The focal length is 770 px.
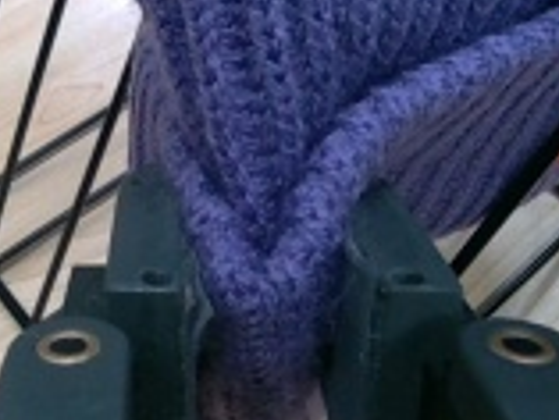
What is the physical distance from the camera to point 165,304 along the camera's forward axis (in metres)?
0.075

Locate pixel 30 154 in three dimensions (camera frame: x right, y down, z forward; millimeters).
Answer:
(-98, -22, 292)

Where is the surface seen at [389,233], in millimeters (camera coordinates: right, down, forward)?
(11, 2, 86)

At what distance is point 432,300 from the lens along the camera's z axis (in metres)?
0.075

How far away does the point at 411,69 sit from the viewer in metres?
0.091

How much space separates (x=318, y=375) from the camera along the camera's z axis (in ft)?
0.306

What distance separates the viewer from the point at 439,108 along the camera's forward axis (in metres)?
0.091

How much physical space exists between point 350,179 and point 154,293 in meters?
0.026

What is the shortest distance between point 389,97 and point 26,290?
8.14 inches

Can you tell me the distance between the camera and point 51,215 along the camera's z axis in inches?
11.10

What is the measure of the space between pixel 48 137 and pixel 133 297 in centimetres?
24.2

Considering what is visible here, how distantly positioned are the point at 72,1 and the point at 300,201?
11.40 inches

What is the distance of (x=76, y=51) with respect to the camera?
327 millimetres

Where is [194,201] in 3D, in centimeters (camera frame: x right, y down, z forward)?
(-1.0, -0.1, 9.0)

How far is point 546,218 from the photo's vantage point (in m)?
0.305

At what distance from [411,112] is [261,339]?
0.030 metres

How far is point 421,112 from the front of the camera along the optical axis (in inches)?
3.53
